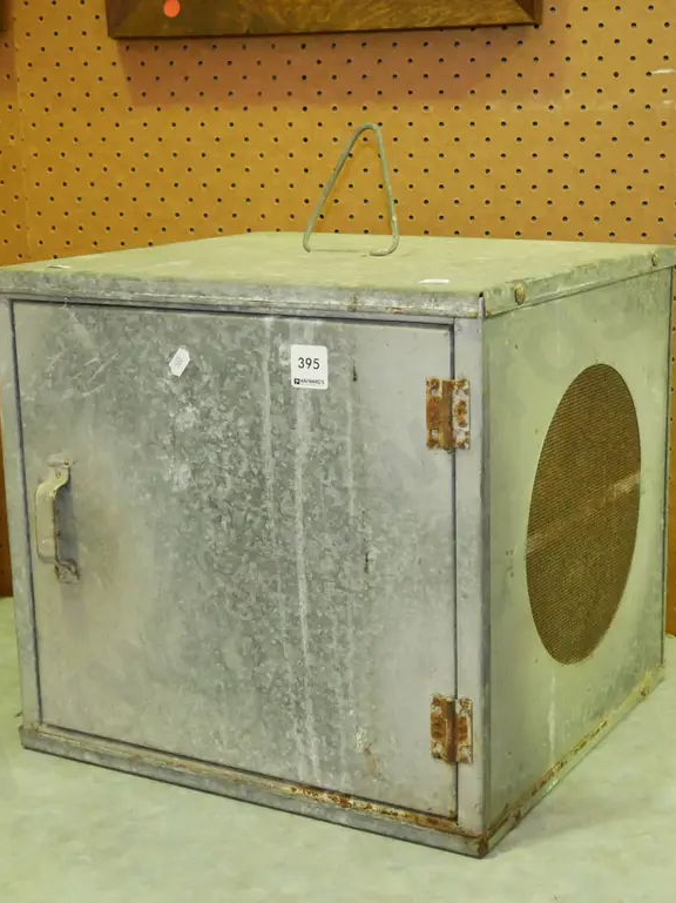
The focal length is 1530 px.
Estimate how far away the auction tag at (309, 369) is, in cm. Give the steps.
Opposite edges: (309, 344), (309, 389)
Physical span ≈ 2.6 cm
Apparent span = 389 − 344 = 45 px
Depth = focal length × physical span ÷ apparent span = 1530 × 2.6 ÷ 45 = 88.4 cm
